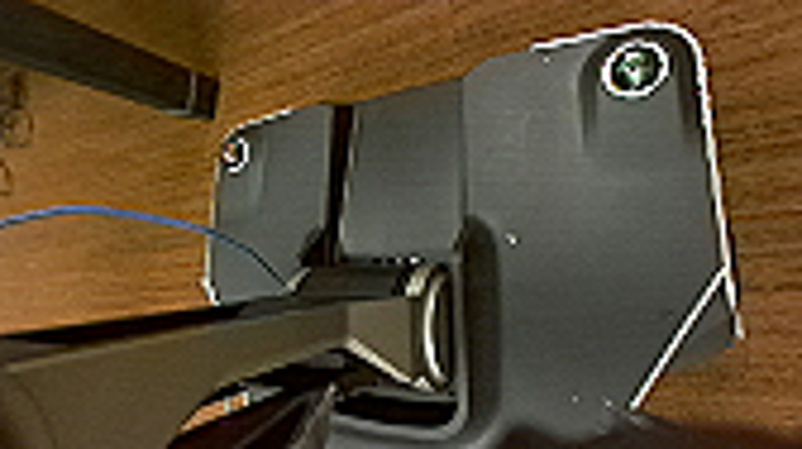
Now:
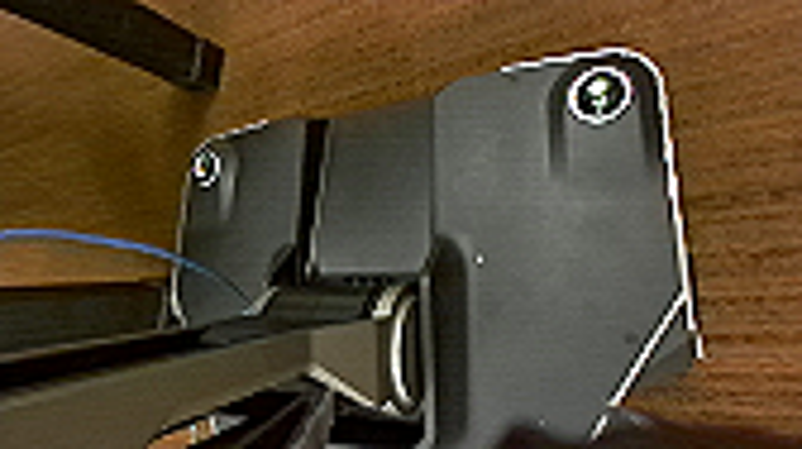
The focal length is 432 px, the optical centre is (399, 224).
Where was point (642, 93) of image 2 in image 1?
[679, 66]
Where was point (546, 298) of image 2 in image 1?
[580, 276]
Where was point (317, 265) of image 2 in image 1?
[346, 246]
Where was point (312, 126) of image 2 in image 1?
[340, 111]
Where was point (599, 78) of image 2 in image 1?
[634, 53]
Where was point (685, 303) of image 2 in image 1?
[723, 279]
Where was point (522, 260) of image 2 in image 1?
[555, 238]
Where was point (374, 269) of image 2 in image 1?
[404, 250]
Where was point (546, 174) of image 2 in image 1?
[579, 151]
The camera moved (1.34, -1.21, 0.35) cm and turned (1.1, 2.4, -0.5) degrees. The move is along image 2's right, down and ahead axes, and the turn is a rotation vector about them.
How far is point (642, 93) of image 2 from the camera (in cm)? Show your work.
Same point in image 1: (679, 66)
Lens distortion: small
Corrected for the turn = (679, 66) rotated by (-1.1, -2.4, 0.5) degrees = (654, 82)
Disparity in x = 654 − 642 = 12 px
Pixels from centre = 654 − 399 = 255 px
Depth = (focal length × move right − pixels from centre × move ahead) / disparity = (432 × 1.34 − 255 × 0.35) / 12 = (578.88 − 89.25) / 12 = 489.63 / 12 = 40.8 cm
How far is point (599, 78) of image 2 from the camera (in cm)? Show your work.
Same point in image 1: (634, 53)
Lens distortion: small
Corrected for the turn = (634, 53) rotated by (-1.1, -2.4, 0.5) degrees = (611, 68)
Disparity in x = 611 − 599 = 12 px
Pixels from centre = 611 − 399 = 212 px
Depth = (focal length × move right − pixels from centre × move ahead) / disparity = (432 × 1.34 − 212 × 0.35) / 12 = (578.88 − 74.2) / 12 = 504.68 / 12 = 42.1 cm
